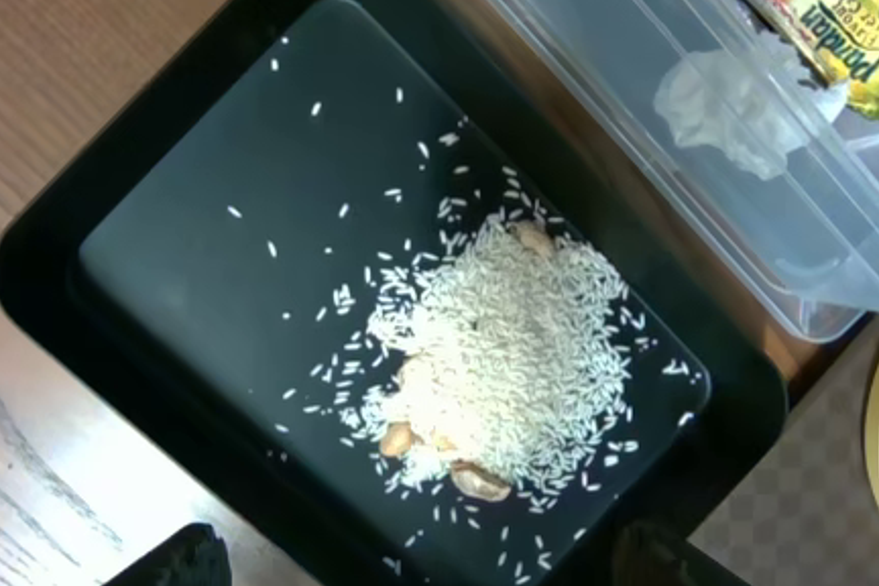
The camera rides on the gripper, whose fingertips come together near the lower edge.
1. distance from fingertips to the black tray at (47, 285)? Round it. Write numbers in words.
Twenty-two centimetres
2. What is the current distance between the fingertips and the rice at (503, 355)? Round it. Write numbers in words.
Twenty centimetres
